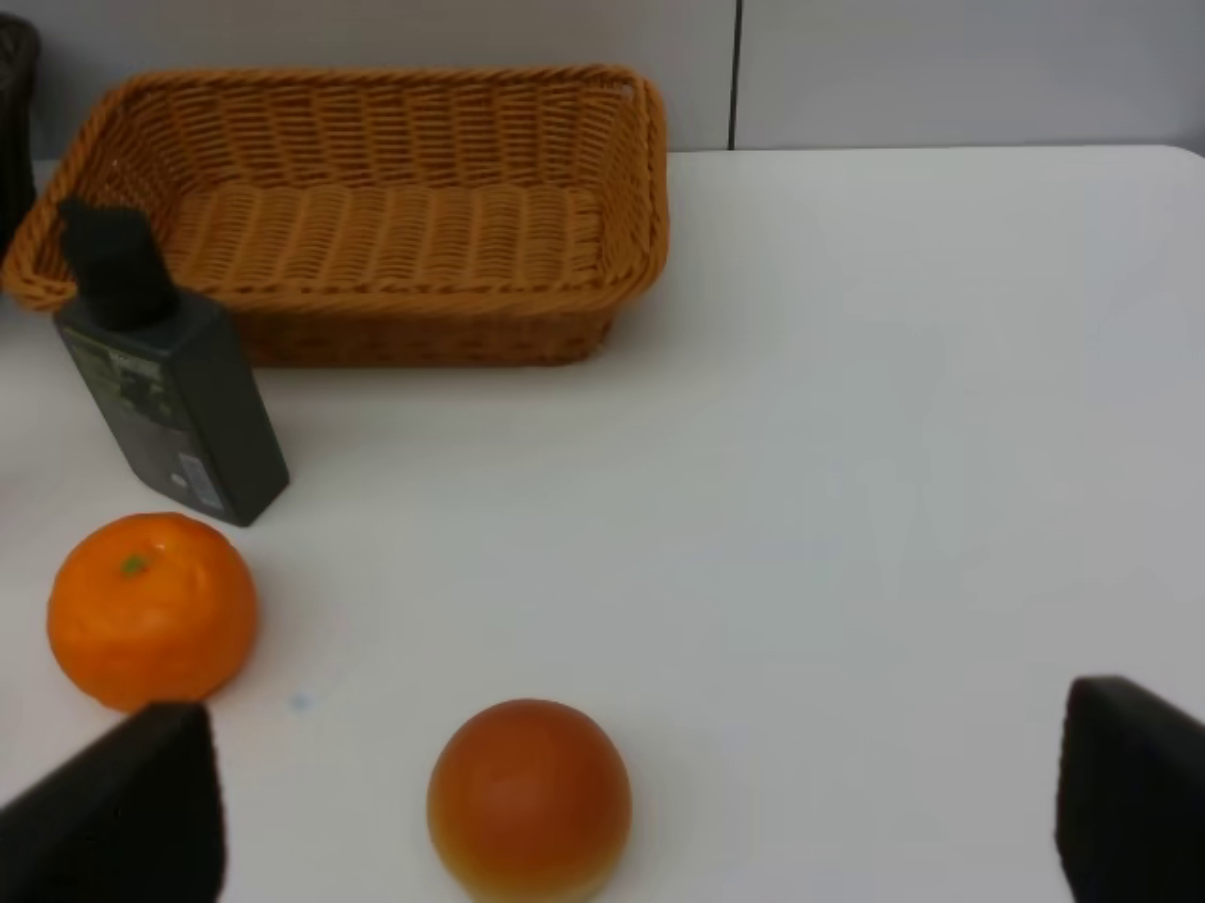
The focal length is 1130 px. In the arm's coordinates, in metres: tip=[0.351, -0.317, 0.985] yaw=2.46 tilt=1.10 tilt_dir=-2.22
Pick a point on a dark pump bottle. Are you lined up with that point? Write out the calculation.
Dark pump bottle: pixel (162, 375)
Going straight down, the gripper lands: below the image
Error right in the image ≈ -0.175 m
Error up in the image ≈ 0.244 m
Image right, in the arm's axes = (cos(yaw), sin(yaw)) = (cos(2.46), sin(2.46)) = (-0.777, 0.630)
Image up, in the arm's axes = (-sin(yaw), cos(yaw)) = (-0.630, -0.777)
Move = error right · image right + error up · image up = -0.175 · (-0.777, 0.630) + 0.244 · (-0.630, -0.777) = (-0.018, -0.300) m
New position = tip + move = (0.351, -0.317) + (-0.018, -0.300) = (0.333, -0.617) m
Distance to move = √((-0.018)² + (-0.300)²) = 0.301 m
Lined up (within 0.02 m)? 0.301 ≥ 0.02, so no
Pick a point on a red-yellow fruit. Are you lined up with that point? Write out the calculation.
Red-yellow fruit: pixel (528, 800)
Going straight down, the gripper lands: below the image
Error right in the image ≈ -0.038 m
Error up in the image ≈ 0.093 m
Image right, in the arm's axes = (cos(yaw), sin(yaw)) = (cos(2.46), sin(2.46)) = (-0.777, 0.630)
Image up, in the arm's axes = (-sin(yaw), cos(yaw)) = (-0.630, -0.777)
Move = error right · image right + error up · image up = -0.038 · (-0.777, 0.630) + 0.093 · (-0.630, -0.777) = (-0.029, -0.096) m
New position = tip + move = (0.351, -0.317) + (-0.029, -0.096) = (0.322, -0.413) m
Distance to move = √((-0.029)² + (-0.096)²) = 0.100 m
Lined up (within 0.02 m)? 0.100 ≥ 0.02, so no
